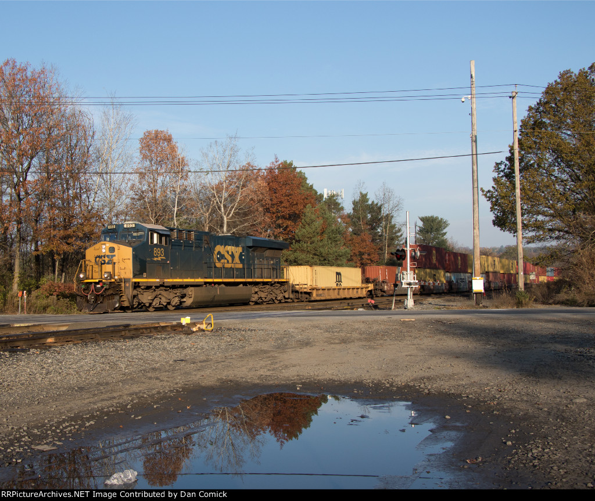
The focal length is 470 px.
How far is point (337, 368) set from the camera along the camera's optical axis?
855 cm

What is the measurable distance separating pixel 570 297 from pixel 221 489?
25.1 metres

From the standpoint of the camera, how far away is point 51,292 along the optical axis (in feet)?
81.9

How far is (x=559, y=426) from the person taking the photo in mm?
5109

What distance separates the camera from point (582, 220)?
26641mm

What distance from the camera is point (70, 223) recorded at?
92.7 feet

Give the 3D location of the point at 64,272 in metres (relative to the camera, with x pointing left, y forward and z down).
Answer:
(15.48, 31.55, 1.47)

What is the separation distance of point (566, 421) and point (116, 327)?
443 inches

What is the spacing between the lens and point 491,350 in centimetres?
986

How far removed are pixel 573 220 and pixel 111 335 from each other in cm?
2600

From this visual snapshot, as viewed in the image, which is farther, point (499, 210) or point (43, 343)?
point (499, 210)

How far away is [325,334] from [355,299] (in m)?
24.3

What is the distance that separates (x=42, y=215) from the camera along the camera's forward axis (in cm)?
2803

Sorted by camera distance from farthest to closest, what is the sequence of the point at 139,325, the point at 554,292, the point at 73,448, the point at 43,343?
1. the point at 554,292
2. the point at 139,325
3. the point at 43,343
4. the point at 73,448

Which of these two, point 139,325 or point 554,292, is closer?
point 139,325

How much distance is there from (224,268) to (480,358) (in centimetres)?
1869

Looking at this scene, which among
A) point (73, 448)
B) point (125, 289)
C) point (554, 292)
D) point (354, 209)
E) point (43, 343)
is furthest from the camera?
point (354, 209)

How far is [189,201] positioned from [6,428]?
39.1 metres

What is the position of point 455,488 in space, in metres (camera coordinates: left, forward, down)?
(-1.24, 3.72, 1.87)

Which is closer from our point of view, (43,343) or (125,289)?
(43,343)

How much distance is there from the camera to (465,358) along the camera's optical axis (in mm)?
9109

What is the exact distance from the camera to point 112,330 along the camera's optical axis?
40.4 feet

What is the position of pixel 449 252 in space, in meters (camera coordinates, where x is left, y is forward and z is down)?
(-14.36, 44.81, 0.22)
